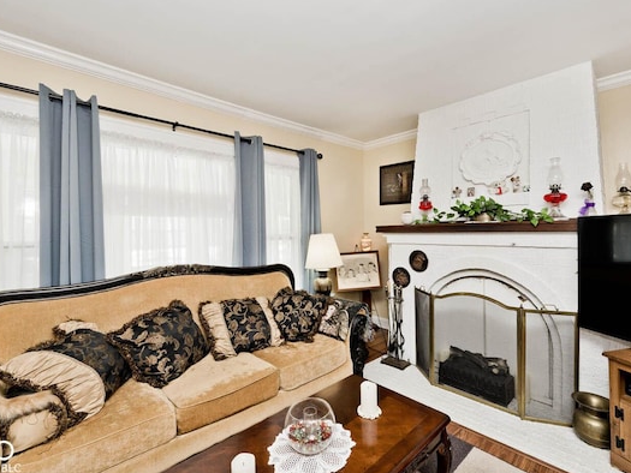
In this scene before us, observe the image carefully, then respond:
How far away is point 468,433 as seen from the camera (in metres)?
2.09

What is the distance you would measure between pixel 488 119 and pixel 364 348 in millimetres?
2303

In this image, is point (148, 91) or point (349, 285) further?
point (349, 285)

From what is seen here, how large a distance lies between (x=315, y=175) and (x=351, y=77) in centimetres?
136

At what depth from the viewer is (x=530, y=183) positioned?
8.11ft

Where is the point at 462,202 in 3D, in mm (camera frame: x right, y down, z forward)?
(1362, -320, 2823)

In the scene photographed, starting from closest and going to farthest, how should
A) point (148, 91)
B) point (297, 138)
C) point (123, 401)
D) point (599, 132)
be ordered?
1. point (123, 401)
2. point (599, 132)
3. point (148, 91)
4. point (297, 138)

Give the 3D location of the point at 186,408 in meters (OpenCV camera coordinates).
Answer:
(-0.68, 0.92, 1.73)

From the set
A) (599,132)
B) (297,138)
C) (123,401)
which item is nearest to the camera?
(123,401)

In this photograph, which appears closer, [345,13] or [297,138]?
[345,13]

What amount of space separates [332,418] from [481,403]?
173 centimetres

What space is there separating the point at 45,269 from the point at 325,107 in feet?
8.50

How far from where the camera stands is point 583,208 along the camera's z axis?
216 cm

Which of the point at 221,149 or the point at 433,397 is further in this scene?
the point at 221,149

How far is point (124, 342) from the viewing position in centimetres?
191

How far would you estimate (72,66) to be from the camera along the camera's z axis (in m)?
2.29

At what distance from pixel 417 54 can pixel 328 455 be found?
2416 mm

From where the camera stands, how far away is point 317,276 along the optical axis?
3690 millimetres

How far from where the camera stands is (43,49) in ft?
7.05

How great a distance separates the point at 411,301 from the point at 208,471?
7.67 feet

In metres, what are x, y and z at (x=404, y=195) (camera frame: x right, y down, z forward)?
(1.16, -0.54, 3.97)

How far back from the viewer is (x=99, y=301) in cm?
213

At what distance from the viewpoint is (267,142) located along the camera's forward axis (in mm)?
3428
